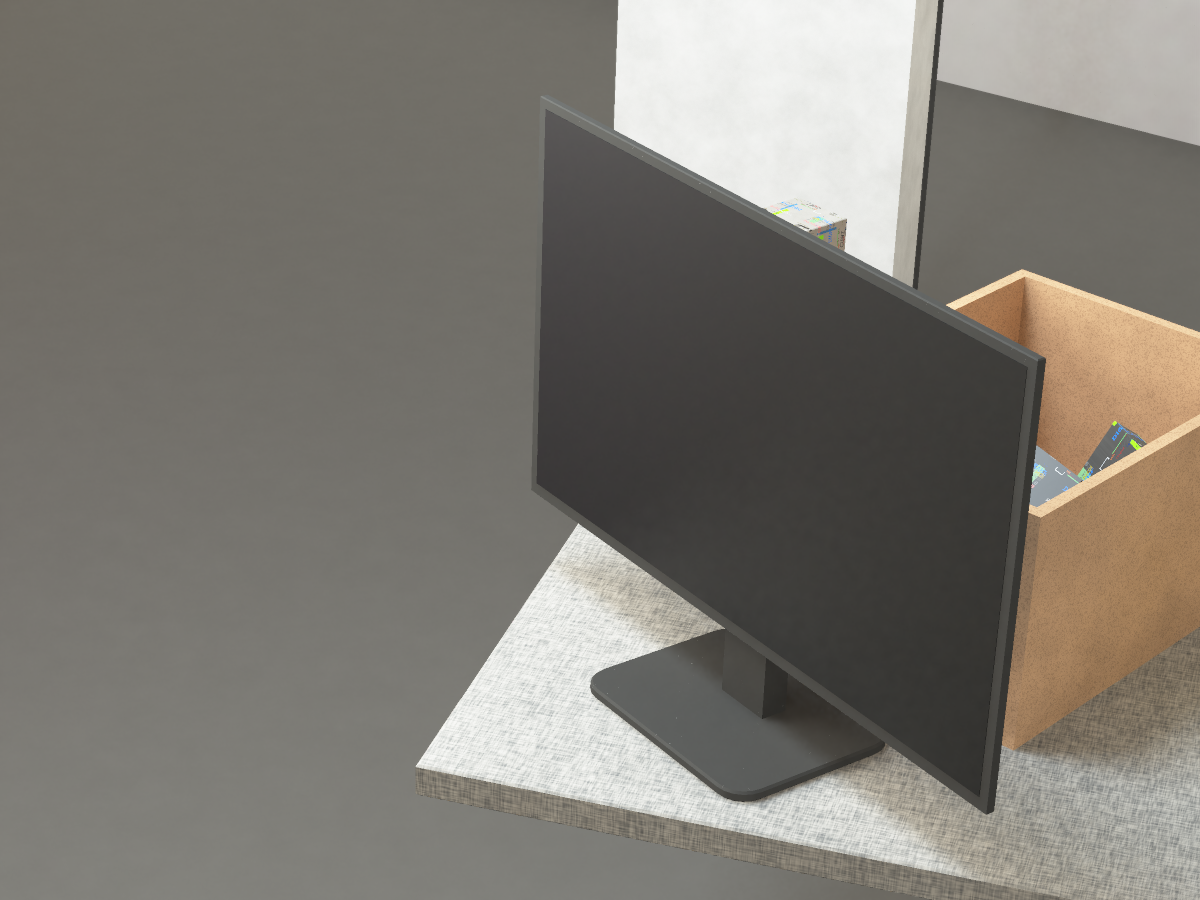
1. quick q: the point at <629, 846> farther from cam than the monitor located at <779, 473>? True or false?
true
2. Let me check the distance from the point at <536, 393> to the monitor located at <779, 473>. I need it in feet. Leave out the unit.
1.1
3. Given the point at <693, 597> and the point at <635, 98>, return the one closer to the camera.
point at <693, 597>
4. depth from camera for the point at <536, 393>
I need it in feet. Leave out the unit.
8.2
5. In terms of distance to the camera, which is greater: the point at <1148, 395> or the point at <814, 350>?
point at <1148, 395>
6. Find the depth of the point at <737, 259>. I need it in feet. Leave out the unit.
7.2
